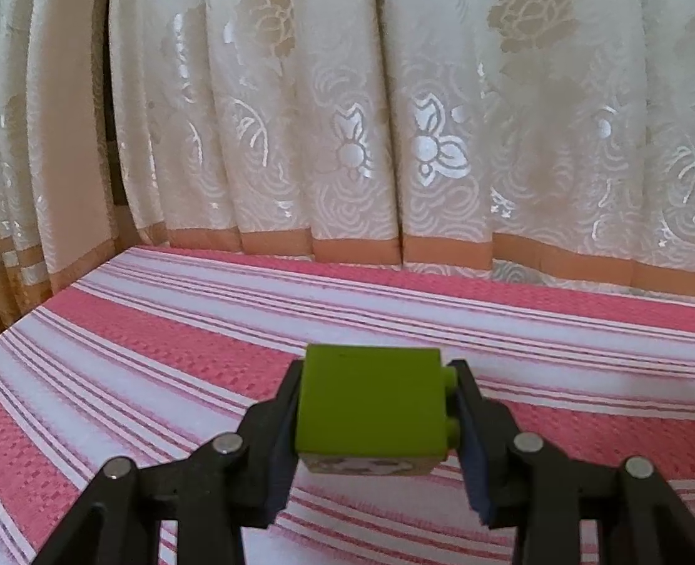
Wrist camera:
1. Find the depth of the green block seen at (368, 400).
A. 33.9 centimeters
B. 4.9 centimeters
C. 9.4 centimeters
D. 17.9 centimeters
C.
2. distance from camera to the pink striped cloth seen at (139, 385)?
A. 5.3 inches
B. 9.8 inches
B.
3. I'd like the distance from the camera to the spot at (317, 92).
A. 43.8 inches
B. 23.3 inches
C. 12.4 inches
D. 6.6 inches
C.
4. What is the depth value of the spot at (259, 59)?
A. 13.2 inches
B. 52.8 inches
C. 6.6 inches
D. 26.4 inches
A.
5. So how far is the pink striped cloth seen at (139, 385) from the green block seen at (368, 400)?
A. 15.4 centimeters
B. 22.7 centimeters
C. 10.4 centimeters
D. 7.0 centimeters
B.
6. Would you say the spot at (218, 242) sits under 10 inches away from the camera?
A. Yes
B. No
B.
